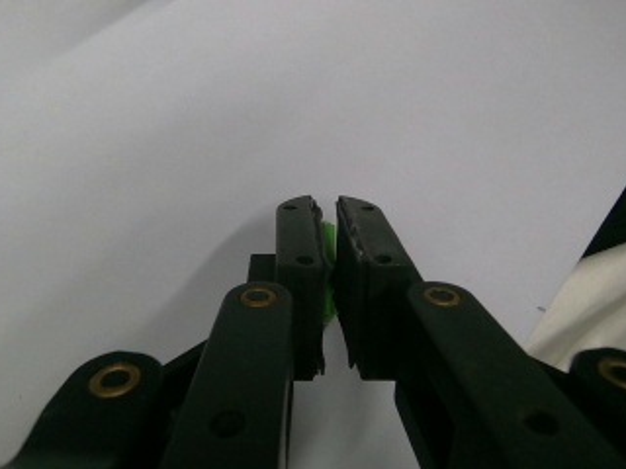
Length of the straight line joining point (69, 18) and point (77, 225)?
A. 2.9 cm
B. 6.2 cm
B. 6.2 cm
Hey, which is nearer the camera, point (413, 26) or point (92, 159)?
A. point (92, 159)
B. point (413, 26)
A. point (92, 159)
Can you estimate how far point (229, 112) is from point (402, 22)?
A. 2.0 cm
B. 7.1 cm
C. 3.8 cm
B. 7.1 cm
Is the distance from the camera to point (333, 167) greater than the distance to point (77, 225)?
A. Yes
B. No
A. Yes
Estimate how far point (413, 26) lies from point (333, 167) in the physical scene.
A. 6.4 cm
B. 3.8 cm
A. 6.4 cm
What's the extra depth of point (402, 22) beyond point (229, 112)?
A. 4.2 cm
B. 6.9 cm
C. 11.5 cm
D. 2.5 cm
D. 2.5 cm
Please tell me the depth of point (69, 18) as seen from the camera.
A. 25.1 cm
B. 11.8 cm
B. 11.8 cm
